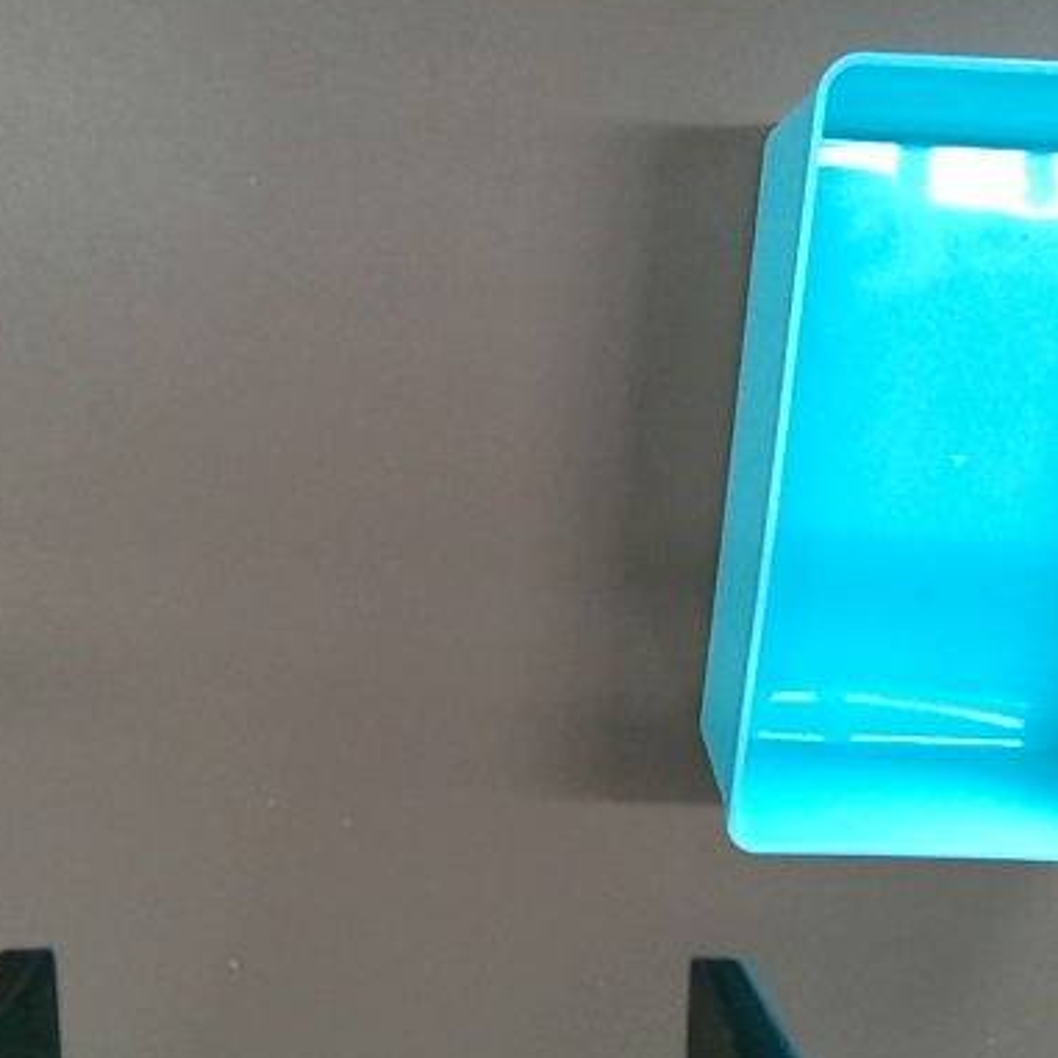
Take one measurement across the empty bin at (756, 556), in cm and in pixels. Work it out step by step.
True size ≈ 31.9 cm
Edge pixels: (1008, 859), (1044, 63)
Size in pixels = √((1044 - 1008)² + (859 - 63)²) = 797 px
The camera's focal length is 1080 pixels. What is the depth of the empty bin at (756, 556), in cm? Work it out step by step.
Distance from the camera = focal length · true size / size in pixels = 1080 · 31.9 / 797 = 43.2 cm
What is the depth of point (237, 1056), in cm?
61.3
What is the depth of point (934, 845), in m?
0.463
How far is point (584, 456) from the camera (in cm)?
52.1
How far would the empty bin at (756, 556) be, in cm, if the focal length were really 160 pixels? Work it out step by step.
Distance from the camera = focal length · true size / size in pixels = 160 · 31.9 / 797 = 6.4 cm
